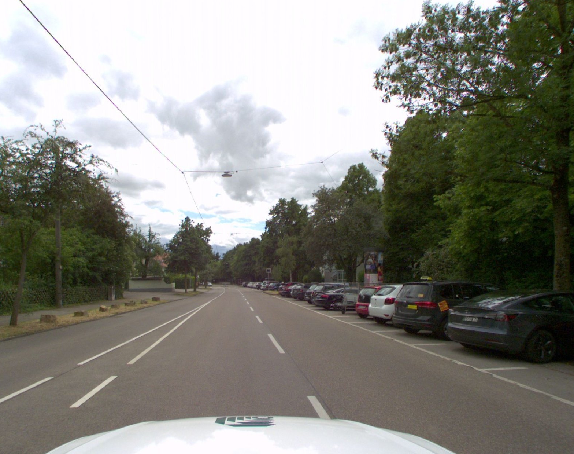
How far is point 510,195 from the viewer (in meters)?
19.9

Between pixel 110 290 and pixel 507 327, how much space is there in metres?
26.1

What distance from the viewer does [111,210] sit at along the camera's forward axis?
25.0 m

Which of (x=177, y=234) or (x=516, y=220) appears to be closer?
(x=516, y=220)

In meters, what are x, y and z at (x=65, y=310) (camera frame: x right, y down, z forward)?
(-11.77, 4.27, 17.06)

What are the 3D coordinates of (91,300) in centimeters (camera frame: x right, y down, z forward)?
(-1388, 501, 2315)

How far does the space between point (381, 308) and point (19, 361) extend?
35.9ft

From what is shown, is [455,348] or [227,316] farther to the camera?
[227,316]

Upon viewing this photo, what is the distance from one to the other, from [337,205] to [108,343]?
25313 millimetres

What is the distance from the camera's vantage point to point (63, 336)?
9765mm

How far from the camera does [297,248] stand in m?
57.0

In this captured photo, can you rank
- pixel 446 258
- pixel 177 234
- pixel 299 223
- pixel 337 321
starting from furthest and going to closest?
1. pixel 299 223
2. pixel 177 234
3. pixel 446 258
4. pixel 337 321

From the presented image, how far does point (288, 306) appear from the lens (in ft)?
73.3

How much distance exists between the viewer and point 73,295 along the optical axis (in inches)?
810

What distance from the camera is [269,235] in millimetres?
59252

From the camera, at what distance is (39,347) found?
7.98 metres

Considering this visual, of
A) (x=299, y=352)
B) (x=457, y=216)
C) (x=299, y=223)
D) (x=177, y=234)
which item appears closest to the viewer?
(x=299, y=352)

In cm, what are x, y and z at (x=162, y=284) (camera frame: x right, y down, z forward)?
(-1952, 865, 5276)

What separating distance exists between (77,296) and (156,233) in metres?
32.7

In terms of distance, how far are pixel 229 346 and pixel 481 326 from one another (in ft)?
17.9

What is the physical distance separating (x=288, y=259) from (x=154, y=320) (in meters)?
34.0

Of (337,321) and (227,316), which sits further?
(227,316)

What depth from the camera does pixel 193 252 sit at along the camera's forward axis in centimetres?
4438
